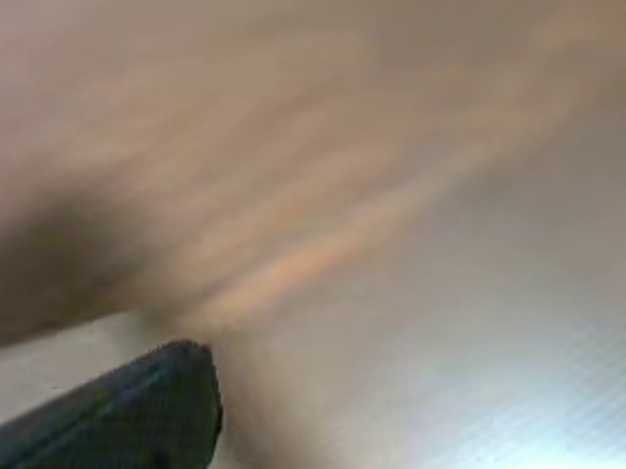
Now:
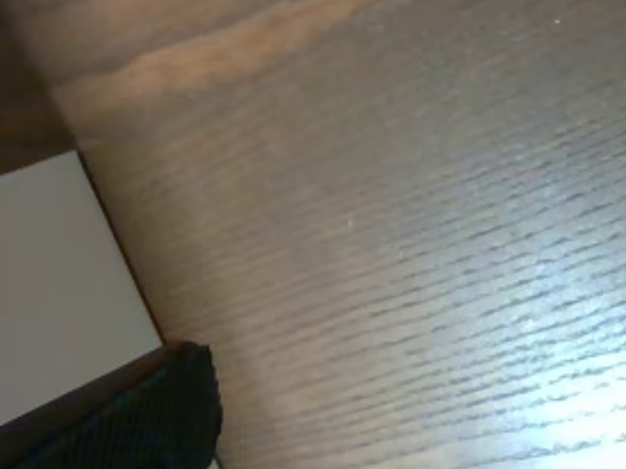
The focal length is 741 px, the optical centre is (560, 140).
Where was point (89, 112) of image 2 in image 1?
[208, 326]
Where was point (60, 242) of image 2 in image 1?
hidden
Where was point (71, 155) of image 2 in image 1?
hidden
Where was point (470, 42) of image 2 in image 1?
[506, 201]
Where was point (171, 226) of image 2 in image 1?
[283, 407]
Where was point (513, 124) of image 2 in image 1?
[547, 252]
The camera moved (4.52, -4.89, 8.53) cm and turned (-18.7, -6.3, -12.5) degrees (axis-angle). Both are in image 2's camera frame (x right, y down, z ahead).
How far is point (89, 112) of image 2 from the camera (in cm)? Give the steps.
Match in image 1: (208, 326)
Lens distortion: small
Without the rotation = (208, 326) rotated by (18.7, 6.3, 12.5) degrees = (302, 12)
Disparity in x = 302 - 89 = 213 px
Pixels from centre = 302 - 560 = -258 px
Depth = (focal length × move right - pixels from centre × move ahead) / disparity = (741 × 4.52 - (-258) × 8.53) / 213 = (3349.32 - (-2200.74)) / 213 = 5550.06 / 213 = 26.1 cm
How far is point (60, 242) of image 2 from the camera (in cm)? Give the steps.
Match in image 1: hidden, so can't triangulate
Depth by eye ≈ 24.8 cm
